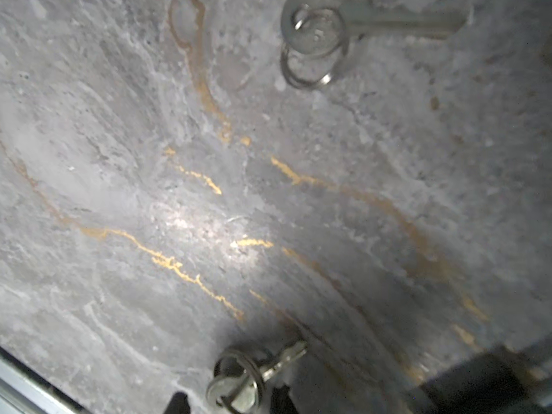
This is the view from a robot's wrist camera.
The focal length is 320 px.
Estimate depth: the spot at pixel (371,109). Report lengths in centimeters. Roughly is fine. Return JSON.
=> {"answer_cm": 9}
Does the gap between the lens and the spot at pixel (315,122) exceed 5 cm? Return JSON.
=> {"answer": true}
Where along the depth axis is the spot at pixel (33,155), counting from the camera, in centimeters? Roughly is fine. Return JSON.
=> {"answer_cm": 11}
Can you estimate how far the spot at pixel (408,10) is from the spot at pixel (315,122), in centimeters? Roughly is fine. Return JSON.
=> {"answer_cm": 3}
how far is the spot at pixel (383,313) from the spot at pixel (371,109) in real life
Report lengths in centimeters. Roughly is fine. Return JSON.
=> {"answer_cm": 5}
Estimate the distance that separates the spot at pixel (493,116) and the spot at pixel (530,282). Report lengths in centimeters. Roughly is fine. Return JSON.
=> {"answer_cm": 4}
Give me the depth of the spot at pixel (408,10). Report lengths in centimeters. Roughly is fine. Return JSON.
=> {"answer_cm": 8}
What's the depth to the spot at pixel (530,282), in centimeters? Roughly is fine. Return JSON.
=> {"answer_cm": 9}
